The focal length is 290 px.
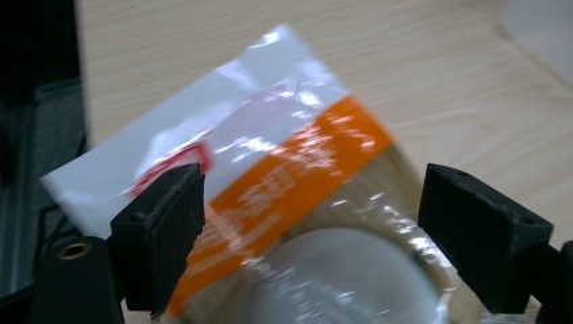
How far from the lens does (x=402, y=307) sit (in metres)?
0.12

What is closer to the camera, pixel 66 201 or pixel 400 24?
pixel 66 201

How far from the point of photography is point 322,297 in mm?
120

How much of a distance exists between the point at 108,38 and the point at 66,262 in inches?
10.52

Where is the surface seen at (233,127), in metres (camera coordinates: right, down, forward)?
(-0.029, -0.019, 0.162)

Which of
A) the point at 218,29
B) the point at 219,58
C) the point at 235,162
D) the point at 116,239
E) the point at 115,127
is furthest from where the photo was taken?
the point at 218,29

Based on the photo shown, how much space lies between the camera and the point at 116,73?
23.7cm

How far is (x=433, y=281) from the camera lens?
13.1cm

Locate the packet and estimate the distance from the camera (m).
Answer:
(283,155), 0.154 m

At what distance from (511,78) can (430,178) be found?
212 millimetres

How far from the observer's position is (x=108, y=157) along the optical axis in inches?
6.08

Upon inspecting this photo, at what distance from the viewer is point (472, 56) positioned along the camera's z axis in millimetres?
248

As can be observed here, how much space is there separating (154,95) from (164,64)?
0.115 ft

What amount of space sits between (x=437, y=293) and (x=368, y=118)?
91 mm

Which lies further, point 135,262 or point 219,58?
point 219,58

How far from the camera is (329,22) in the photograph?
0.889 ft

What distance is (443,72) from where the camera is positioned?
0.24 meters

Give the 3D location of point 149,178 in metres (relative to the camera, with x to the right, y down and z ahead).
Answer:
(-0.071, 0.009, 0.152)
